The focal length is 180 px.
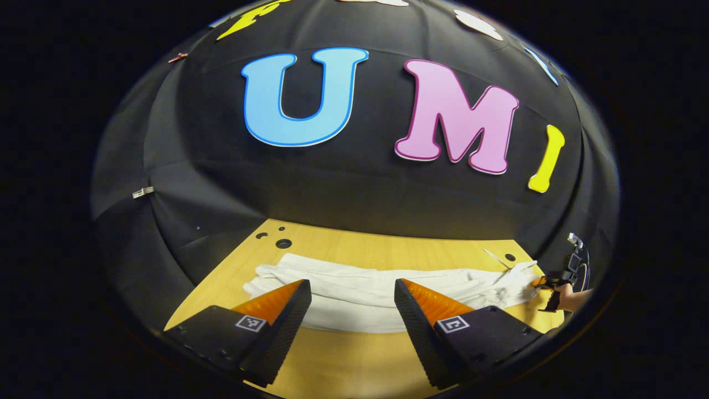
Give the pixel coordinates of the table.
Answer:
(354, 360)

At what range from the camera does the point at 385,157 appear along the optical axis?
0.41m

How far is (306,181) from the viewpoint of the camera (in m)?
0.49

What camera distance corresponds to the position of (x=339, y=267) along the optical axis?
0.46m

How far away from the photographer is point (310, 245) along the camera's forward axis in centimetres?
55.3

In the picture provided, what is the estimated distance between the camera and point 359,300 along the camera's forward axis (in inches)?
13.78

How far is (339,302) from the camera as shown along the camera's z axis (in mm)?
344

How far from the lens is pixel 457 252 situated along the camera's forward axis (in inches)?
20.95

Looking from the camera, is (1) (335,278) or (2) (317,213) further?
(2) (317,213)

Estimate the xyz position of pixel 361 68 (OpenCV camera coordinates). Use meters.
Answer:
(0.018, -0.345, 0.291)

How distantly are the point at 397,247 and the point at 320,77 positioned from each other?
0.61 metres

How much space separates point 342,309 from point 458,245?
19.59 inches

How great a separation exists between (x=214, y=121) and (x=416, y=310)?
25.78 inches

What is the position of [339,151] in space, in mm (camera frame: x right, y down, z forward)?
(-35, -145, 416)

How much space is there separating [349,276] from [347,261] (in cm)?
6.8

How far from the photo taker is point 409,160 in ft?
1.34

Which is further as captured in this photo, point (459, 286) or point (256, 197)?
point (256, 197)

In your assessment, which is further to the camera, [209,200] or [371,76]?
[209,200]
